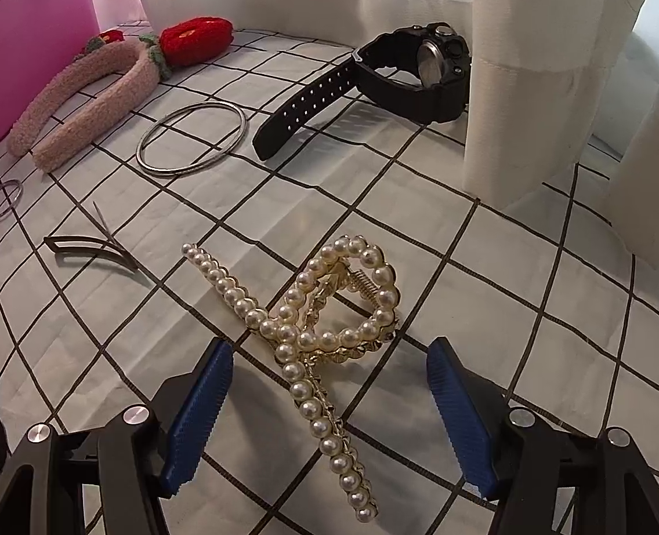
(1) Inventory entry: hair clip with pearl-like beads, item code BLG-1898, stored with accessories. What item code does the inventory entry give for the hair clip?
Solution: The item code is BLG-1898.
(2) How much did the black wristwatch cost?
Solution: Can't tell from the photo.
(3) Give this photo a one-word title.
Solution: Accessories
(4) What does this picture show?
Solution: A gripper with blue pads is positioned over a hair clip covered in pearl-like beads on a white cloth with dark grid lines, with a watch, a metal ring and other small items behind it.
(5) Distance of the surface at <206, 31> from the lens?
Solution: Maybe 236 mm.
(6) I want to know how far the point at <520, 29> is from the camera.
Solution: The point at <520, 29> sits about 91 mm away.
